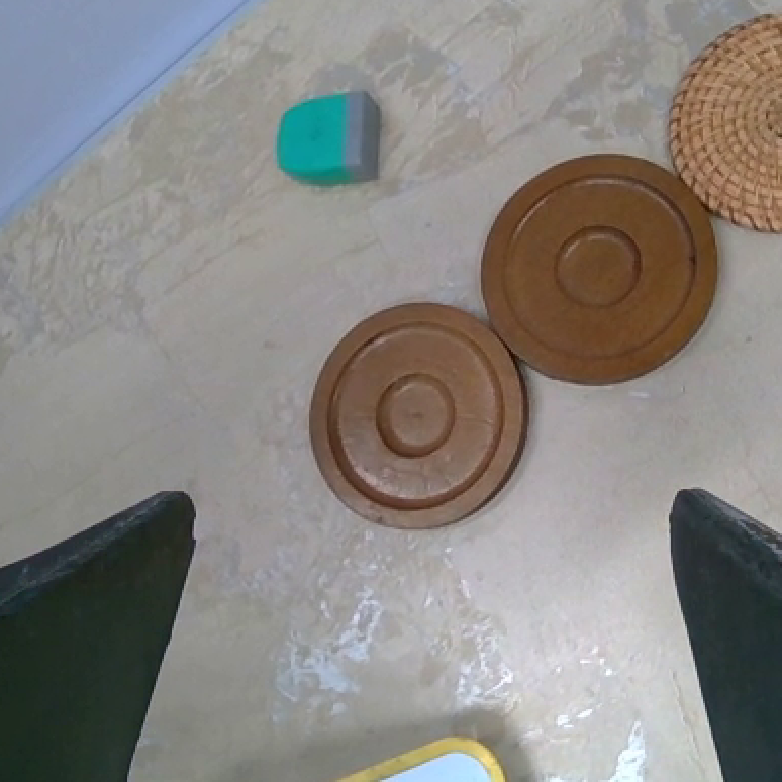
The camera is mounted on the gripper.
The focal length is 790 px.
Which one would leave more free room on a small plate if set down on it, the coaster at (599, 267) or the small teal block at (330, 136)?
Answer: The small teal block.
If a slot were just wide enough for the coaster at (599, 267) to pass through, could the small teal block at (330, 136) pass through it too?
Answer: Yes.
